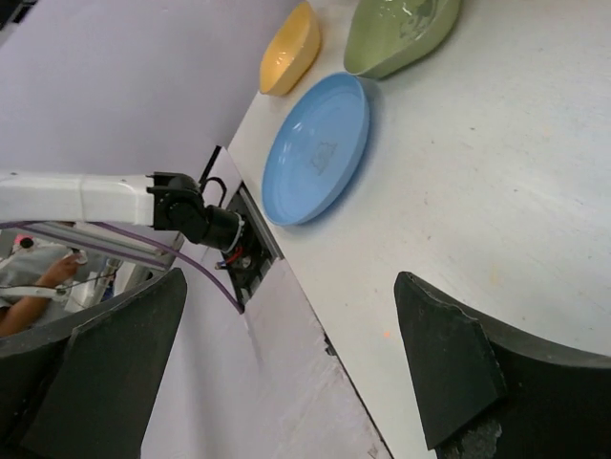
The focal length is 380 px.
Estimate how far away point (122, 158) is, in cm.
78.0
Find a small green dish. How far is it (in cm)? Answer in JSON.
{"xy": [393, 32], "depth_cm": 42.5}
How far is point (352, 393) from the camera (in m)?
0.31
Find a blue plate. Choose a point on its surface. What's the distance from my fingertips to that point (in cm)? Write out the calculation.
Where the fingertips would meet: at (289, 277), depth ≈ 14.9 cm
Blue plate: at (319, 143), depth ≈ 48.0 cm
Forward = object depth - fingertip depth = 48.0 - 14.9 = 33.1 cm
Right of the fingertips ≈ 2.4 cm
Down from the fingertips ≈ -13.4 cm
Straight-line distance = √(forward² + right² + down²) = √(33.1² + 2.4² + (-13.4)²) = 35.8 cm
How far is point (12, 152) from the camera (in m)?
0.70
